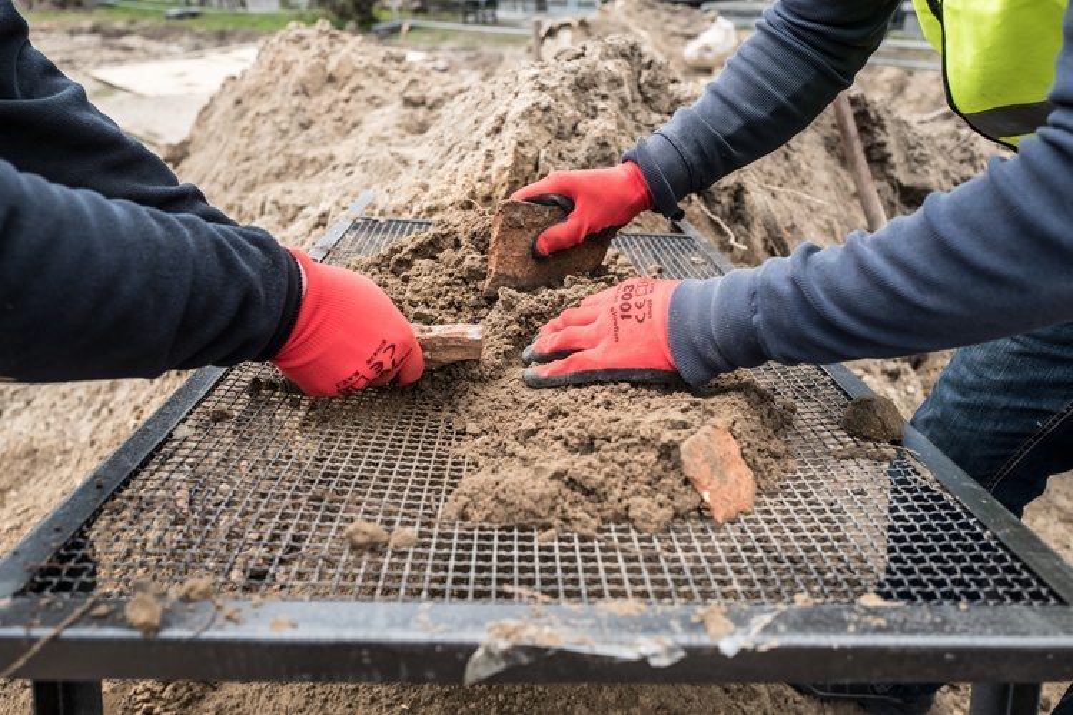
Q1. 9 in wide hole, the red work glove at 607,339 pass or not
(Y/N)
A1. Y

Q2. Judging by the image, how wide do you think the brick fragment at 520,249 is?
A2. 4.1 in

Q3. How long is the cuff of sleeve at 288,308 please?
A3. 4.0 in

